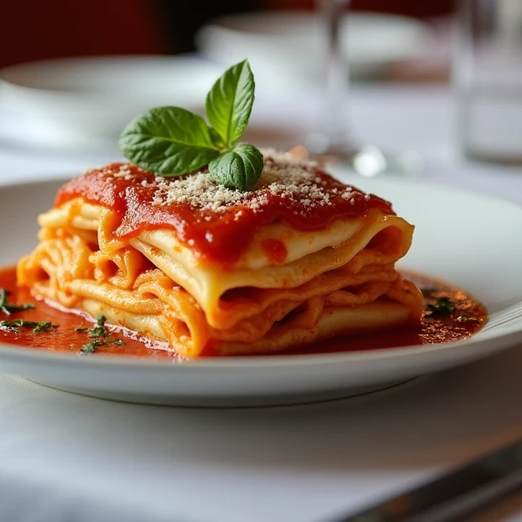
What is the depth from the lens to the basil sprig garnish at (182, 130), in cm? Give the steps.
Edge pixels: (121, 151), (260, 151)
Physical size across the line of sight ≈ 4.2 cm
Apparent size = 260 − 121 = 139 px
Focal length ≈ 2160 px
Depth = focal length × physical size ÷ apparent size = 2160 × 4.2 ÷ 139 = 65.3 cm
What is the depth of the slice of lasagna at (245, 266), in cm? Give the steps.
Edge pixels: (16, 269), (413, 236)
Physical size across the line of sight ≈ 11.7 cm
Apparent size = √((413 − 16)² + (269 − 236)²) = 398 px
Depth = focal length × physical size ÷ apparent size = 2160 × 11.7 ÷ 398 = 63.5 cm
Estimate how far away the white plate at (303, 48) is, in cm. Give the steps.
Edge pixels: (197, 45), (434, 50)
Physical size across the line of sight ≈ 11.8 cm
Apparent size = √((434 − 197)² + (50 − 45)²) = 237 px
Depth = focal length × physical size ÷ apparent size = 2160 × 11.8 ÷ 237 = 107.5 cm
